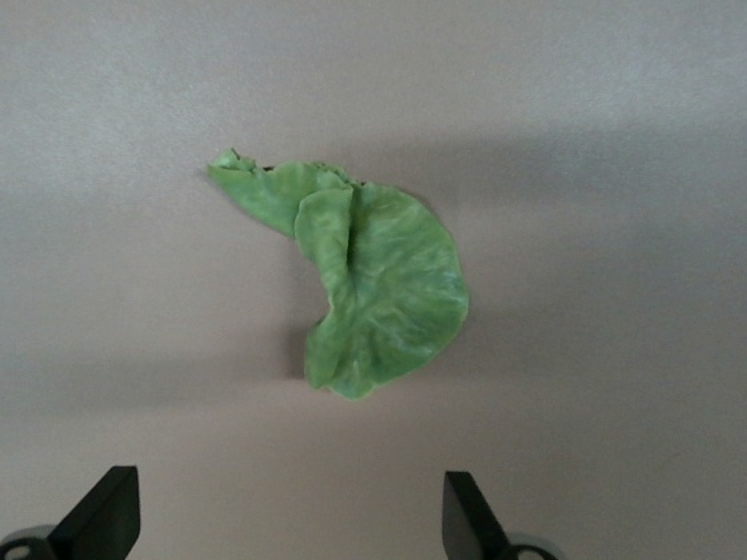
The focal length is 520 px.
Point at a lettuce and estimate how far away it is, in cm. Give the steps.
Position in the image: (368, 278)
Endpoints: (308, 162), (410, 371)
Apparent size = sqrt((410 - 308)**2 + (371 - 162)**2) = 233 px
Physical size ~ 12.0 cm
Distance from the camera = focal length * physical size / apparent size = 520 * 12.0 / 233 = 26.8 cm
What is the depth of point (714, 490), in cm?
30.3
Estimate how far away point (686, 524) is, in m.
0.310
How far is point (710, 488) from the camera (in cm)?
30.3
